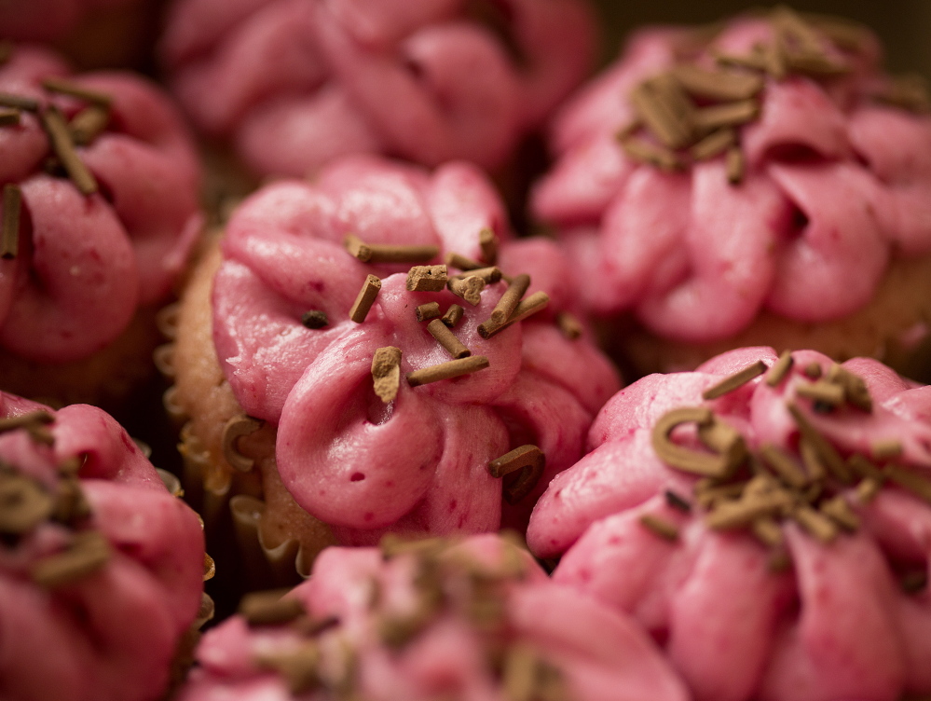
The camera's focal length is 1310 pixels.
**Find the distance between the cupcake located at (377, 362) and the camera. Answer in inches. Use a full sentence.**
In camera coordinates, the cupcake located at (377, 362) has a depth of 6.9 inches.

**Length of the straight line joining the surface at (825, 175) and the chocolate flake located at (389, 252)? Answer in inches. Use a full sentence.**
The 3D distance between the surface at (825, 175) and the chocolate flake located at (389, 252) comes to 2.8 inches.

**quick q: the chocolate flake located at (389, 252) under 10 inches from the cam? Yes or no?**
Yes.

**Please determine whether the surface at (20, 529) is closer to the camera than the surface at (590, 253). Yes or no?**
Yes.

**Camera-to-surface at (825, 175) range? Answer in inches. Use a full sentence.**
The depth of the surface at (825, 175) is 8.1 inches.

